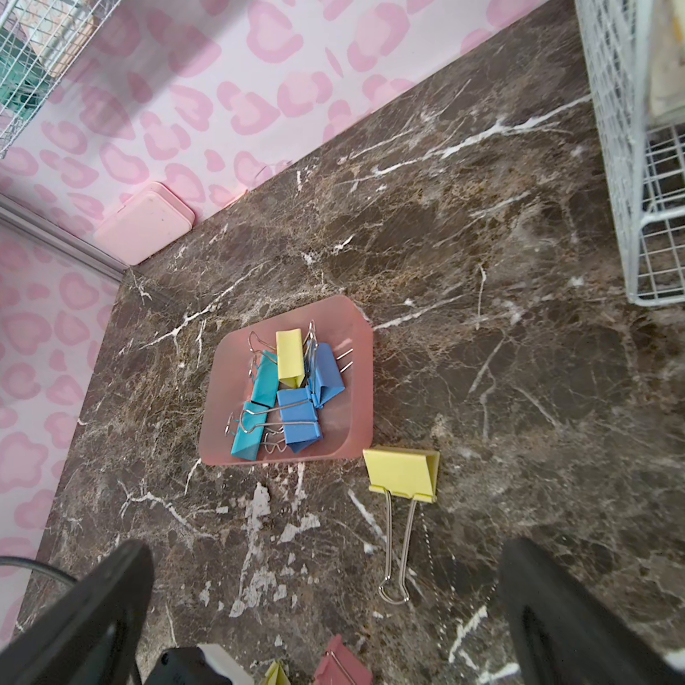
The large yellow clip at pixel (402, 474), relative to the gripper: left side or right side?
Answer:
Right.
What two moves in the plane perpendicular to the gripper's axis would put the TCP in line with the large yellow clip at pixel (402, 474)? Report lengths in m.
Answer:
Right 0.057m, down 0.112m.
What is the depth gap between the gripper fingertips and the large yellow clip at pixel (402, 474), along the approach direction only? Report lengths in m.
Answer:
~0.144m.
